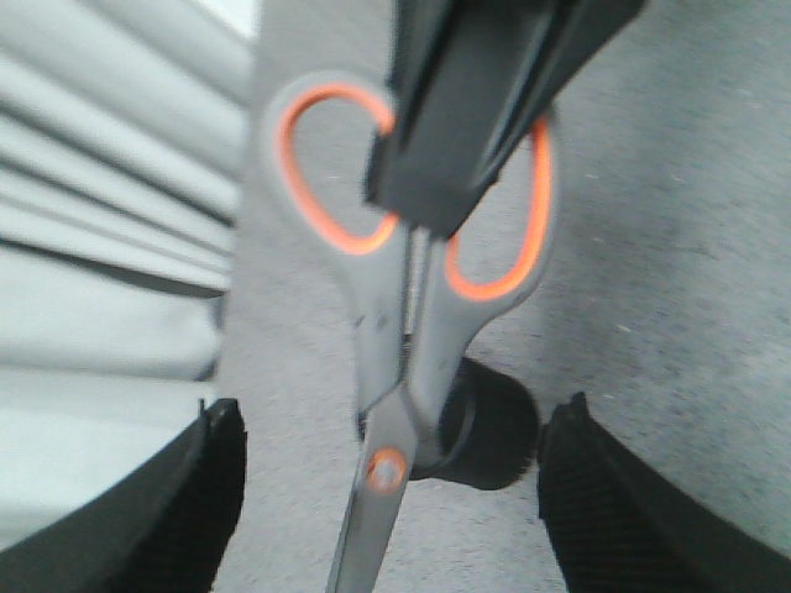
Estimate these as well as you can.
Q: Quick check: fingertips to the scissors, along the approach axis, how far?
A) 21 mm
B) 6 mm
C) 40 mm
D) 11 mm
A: C
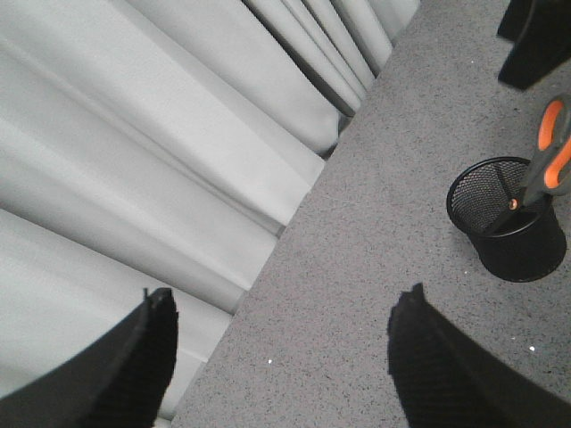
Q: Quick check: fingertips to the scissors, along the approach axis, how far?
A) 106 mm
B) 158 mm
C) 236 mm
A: C
